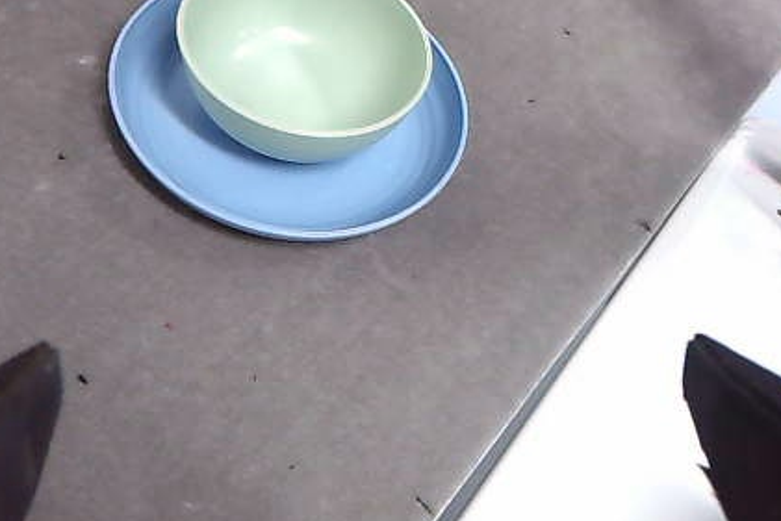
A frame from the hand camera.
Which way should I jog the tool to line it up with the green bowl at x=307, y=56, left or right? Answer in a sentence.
To center on the green bowl, the arm must translate left.

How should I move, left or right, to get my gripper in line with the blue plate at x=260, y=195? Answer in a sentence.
To bring the tool in line with the blue plate, nudge it left.

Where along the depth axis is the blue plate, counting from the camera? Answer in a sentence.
The blue plate has a depth from the camera of 0.438 m.

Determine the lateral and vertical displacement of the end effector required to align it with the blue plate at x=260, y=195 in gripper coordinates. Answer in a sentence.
Aligning the claw with the blue plate at x=260, y=195 in gripper coordinates takes 0.061 m to the left and 0.099 m down.

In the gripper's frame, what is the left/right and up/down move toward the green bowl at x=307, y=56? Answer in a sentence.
In the gripper frame, pointing the fingers straight at the green bowl at x=307, y=56 calls for a shift of 0.042 m to the left and 0.047 m down.

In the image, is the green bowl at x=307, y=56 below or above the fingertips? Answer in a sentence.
In the image, the green bowl at x=307, y=56 is above the fingertips.

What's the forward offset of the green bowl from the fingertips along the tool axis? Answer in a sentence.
Along the gripper's pointing direction, the green bowl lies ahead of the fingertips by 0.388 m.

